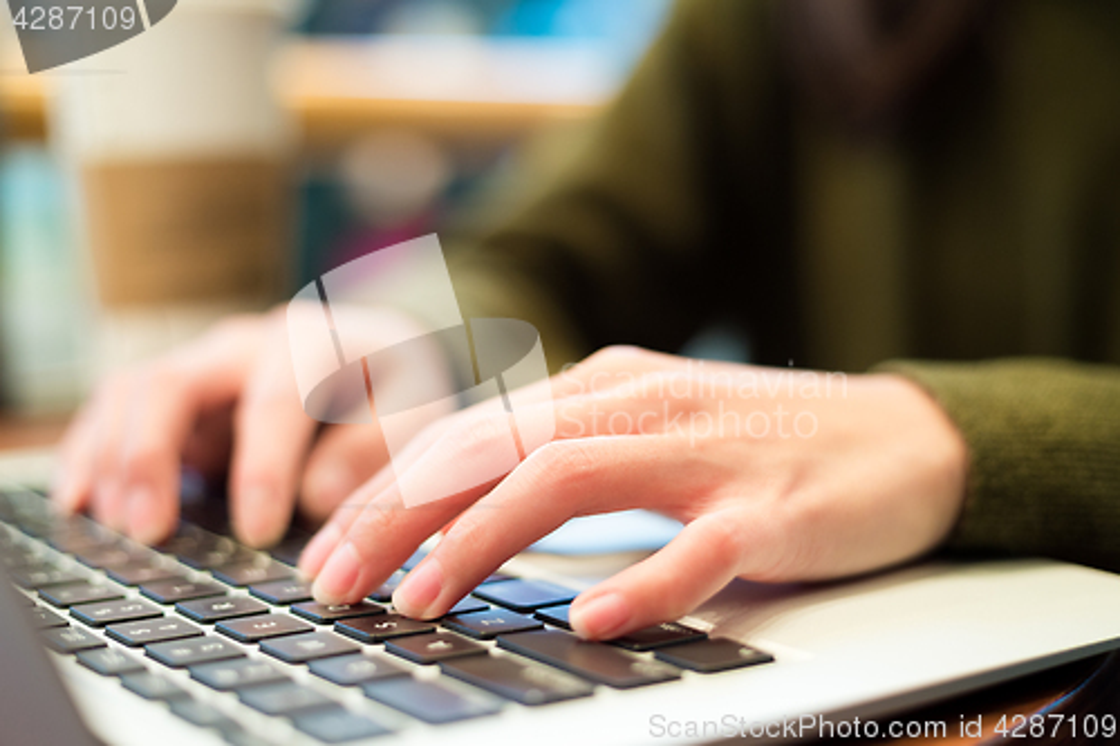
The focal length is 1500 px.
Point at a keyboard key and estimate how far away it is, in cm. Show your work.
Pixel: (588, 659)
Endpoints: (500, 637), (677, 677)
Apparent size = sqrt((677 - 500)^2 + (677 - 637)^2) = 181 px
Real size: about 2.4 cm
Depth = focal length * real size / apparent size = 1500 * 2.4 / 181 = 19.9 cm
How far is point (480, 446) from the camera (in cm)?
23.4
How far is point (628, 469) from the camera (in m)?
0.224
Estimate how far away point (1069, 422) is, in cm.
27.2
